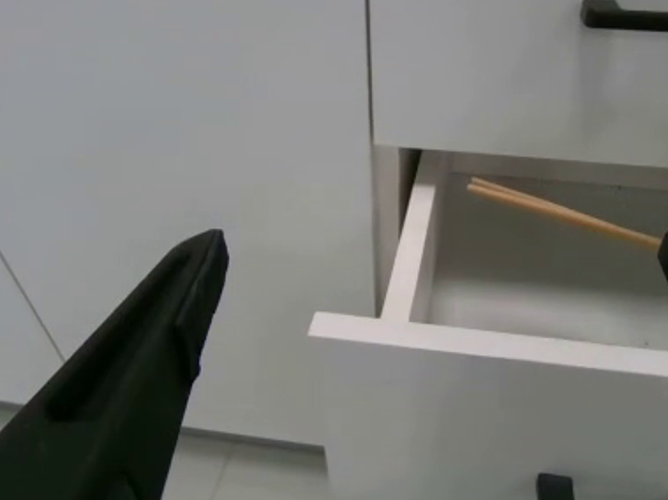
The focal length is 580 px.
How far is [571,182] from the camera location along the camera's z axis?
2.144ft

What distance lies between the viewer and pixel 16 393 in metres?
0.772

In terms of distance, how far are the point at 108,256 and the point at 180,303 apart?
1.630 feet

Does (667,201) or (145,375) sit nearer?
(145,375)

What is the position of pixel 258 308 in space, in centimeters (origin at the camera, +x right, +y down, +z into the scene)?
(-7.2, 5.8, 56.9)

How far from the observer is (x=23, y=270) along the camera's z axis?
612 millimetres

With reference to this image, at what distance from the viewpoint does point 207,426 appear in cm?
71.6

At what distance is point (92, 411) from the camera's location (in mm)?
87

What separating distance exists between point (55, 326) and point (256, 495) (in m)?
0.313

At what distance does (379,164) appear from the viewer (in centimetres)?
44.7

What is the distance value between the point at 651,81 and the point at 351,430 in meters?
0.295

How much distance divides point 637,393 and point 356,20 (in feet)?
0.928

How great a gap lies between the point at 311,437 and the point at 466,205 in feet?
1.068

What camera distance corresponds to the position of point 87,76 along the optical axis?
1.500ft

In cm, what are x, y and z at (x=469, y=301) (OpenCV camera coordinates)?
(13.0, 5.0, 53.9)

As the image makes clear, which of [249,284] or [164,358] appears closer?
[164,358]

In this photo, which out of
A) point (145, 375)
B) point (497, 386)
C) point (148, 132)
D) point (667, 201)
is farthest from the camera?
point (667, 201)

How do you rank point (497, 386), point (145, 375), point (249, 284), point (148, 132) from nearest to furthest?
point (145, 375), point (497, 386), point (148, 132), point (249, 284)

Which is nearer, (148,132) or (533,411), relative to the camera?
(533,411)

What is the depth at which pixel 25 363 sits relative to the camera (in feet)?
2.359

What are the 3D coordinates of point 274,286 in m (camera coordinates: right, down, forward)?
(-0.054, 0.034, 0.546)

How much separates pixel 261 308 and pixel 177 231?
0.106 metres

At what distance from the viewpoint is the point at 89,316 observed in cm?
63.3
